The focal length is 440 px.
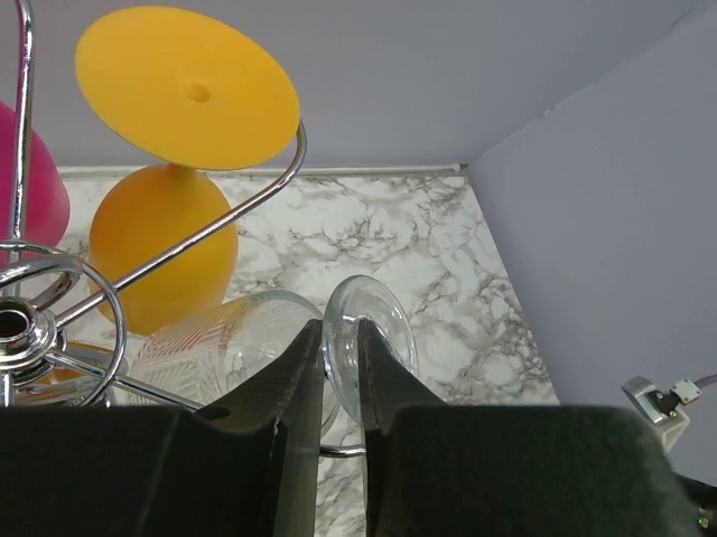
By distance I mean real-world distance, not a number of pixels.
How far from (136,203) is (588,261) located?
0.786 metres

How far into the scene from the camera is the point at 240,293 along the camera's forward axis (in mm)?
516

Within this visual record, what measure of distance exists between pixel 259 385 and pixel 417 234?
2.212ft

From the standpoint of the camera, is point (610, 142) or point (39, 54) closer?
point (39, 54)

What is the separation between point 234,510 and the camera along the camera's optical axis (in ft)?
0.177

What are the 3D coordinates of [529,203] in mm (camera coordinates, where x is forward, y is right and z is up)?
(855, 326, 139)

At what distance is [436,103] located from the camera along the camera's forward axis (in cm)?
60.5

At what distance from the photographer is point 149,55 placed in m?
0.149

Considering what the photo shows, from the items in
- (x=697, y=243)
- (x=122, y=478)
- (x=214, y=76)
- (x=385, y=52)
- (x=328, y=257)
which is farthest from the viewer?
(x=697, y=243)

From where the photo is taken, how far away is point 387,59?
458 mm

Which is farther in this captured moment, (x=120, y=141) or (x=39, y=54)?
(x=120, y=141)

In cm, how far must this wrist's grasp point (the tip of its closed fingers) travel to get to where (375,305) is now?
2.2

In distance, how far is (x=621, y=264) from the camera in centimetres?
75.4

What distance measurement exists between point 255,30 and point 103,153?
0.225 metres

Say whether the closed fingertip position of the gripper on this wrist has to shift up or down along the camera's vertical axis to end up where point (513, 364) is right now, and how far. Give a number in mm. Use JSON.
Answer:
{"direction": "down", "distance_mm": 143}

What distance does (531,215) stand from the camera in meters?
0.857

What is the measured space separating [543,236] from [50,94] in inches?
30.84

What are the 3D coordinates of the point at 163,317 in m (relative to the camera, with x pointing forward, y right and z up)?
(0.231, -0.105, -0.023)

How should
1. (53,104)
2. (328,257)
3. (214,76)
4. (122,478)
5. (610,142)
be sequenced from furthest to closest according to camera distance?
1. (610,142)
2. (328,257)
3. (53,104)
4. (214,76)
5. (122,478)

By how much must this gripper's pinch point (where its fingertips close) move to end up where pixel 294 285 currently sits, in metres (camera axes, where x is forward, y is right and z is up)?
(0.415, -0.081, 0.004)

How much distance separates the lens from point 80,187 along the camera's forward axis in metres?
0.450

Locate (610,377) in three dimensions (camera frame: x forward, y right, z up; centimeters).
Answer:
(76.7, 43.7, -18.3)

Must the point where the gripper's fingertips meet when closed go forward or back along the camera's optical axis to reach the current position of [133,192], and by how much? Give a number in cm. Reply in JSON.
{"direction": "forward", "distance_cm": 5.2}

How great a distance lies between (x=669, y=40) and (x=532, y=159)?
0.263 meters

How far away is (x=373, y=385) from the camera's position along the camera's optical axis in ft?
0.293

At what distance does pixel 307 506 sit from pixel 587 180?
0.817m

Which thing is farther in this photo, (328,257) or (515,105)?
(515,105)
